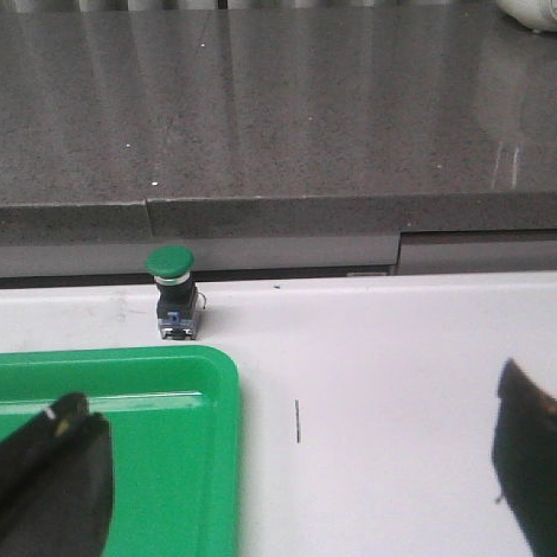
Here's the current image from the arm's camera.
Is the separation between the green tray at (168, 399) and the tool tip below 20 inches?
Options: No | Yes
Yes
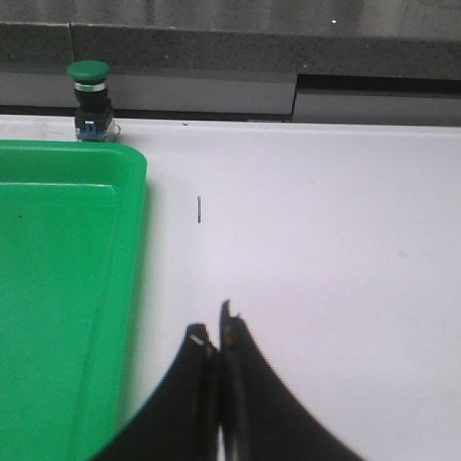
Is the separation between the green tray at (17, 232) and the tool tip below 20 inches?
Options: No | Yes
Yes
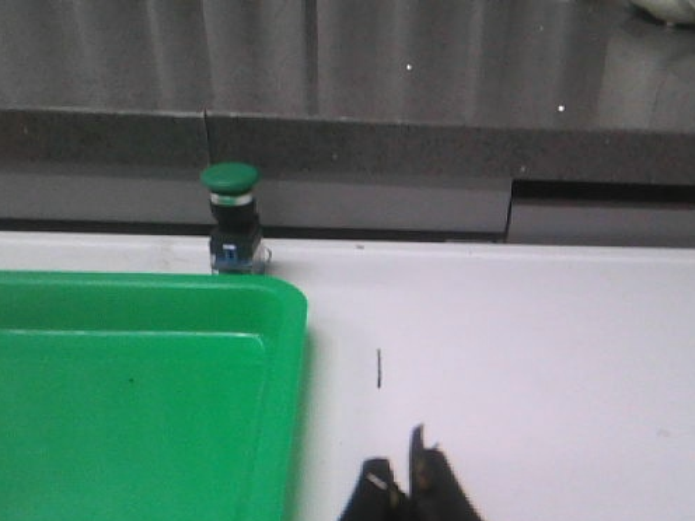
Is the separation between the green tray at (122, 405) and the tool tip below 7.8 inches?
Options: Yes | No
No
